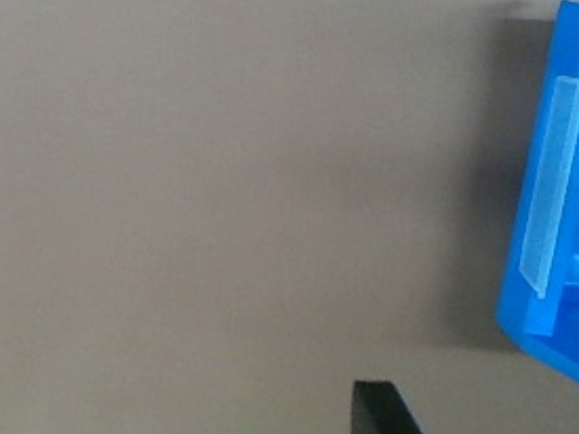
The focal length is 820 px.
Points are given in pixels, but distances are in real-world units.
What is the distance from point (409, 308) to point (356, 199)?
102 millimetres

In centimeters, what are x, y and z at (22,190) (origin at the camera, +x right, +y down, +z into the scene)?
(-21.5, -2.0, 63.8)

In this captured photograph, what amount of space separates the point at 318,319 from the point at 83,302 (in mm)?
195

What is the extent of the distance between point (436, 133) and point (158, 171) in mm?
213

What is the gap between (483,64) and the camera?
615 mm

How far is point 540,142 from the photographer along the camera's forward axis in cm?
60.1

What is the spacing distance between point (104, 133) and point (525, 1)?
1.066 ft

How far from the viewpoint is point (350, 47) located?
0.606 meters

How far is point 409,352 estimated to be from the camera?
69.9 cm

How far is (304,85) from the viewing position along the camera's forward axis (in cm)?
61.5

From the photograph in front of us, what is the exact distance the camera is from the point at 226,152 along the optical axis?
63.3cm

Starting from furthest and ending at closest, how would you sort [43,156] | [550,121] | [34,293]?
1. [34,293]
2. [43,156]
3. [550,121]

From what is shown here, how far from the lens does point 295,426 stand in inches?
28.46

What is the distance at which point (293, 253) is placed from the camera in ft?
2.182

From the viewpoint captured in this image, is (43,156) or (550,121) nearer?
(550,121)

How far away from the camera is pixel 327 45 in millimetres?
605

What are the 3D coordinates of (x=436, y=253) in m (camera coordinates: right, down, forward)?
(0.112, 0.027, 0.668)

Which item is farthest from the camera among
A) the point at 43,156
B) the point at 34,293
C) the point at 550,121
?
the point at 34,293

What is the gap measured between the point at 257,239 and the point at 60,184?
0.538 ft

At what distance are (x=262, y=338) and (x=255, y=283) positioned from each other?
1.96 inches

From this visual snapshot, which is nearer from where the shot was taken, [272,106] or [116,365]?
[272,106]

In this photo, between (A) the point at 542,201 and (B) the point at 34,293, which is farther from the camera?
(B) the point at 34,293

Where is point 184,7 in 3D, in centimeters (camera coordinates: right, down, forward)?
(-7.8, -15.5, 59.1)
